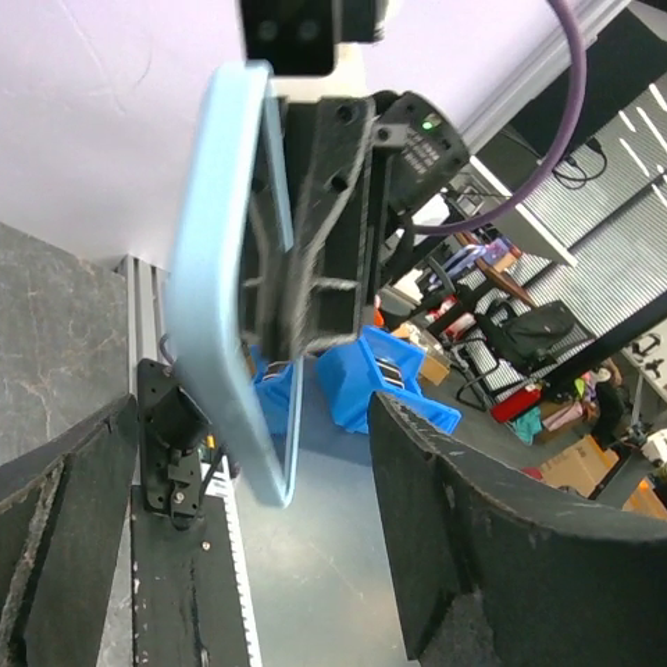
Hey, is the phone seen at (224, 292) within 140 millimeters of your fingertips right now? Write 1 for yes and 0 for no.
1
